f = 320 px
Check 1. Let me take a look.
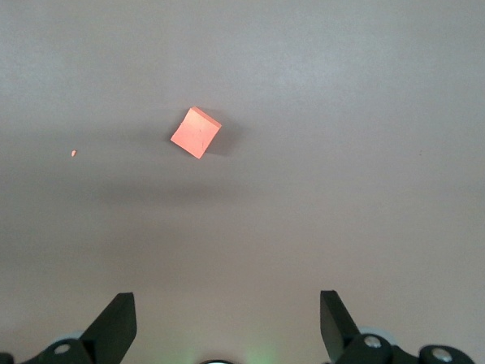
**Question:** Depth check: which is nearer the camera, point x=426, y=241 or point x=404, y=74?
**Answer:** Going with point x=404, y=74.

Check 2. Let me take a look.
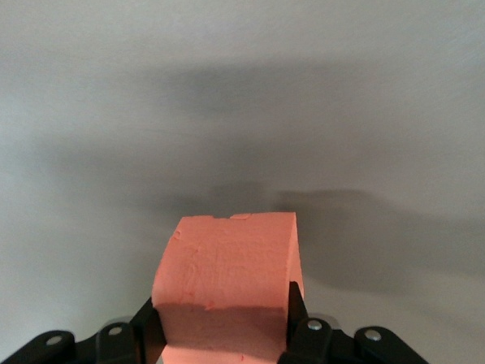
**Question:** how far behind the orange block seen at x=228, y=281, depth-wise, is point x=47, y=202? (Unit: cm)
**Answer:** Around 19.9 cm deeper.

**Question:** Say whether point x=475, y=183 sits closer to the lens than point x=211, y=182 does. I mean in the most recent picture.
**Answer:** Yes.

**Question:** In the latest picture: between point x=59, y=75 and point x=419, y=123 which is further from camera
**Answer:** The farther one is point x=59, y=75.

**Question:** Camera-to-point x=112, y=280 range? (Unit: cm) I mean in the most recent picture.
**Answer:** Depth: 33.4 cm.

